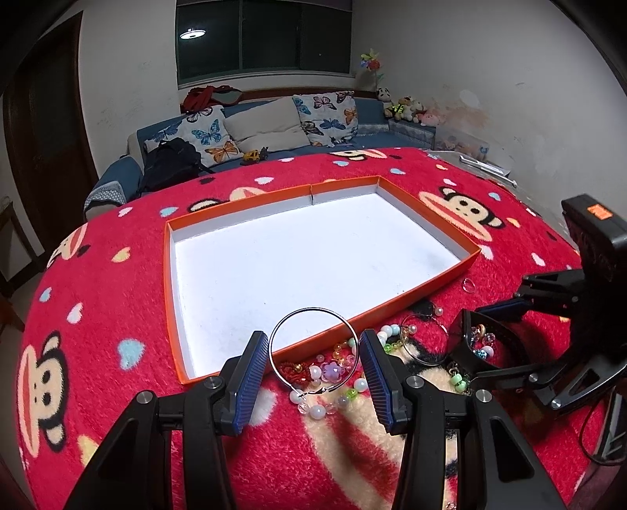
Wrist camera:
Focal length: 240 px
> What's the distance to the tabletop seen at (117, 314) from the camera position in mm?
179 mm
> Tell me: the spot at pixel (332, 140) or the spot at pixel (434, 236), which is nearer the camera?
The spot at pixel (434, 236)
> nearer the camera? the spot at pixel (480, 292) or the orange tray seen at (431, 219)
The spot at pixel (480, 292)
> Farther one, the spot at pixel (181, 317) or the spot at pixel (431, 412)?
The spot at pixel (181, 317)
> Could you estimate how far the spot at pixel (501, 254) is from the camera in mm?
265 mm
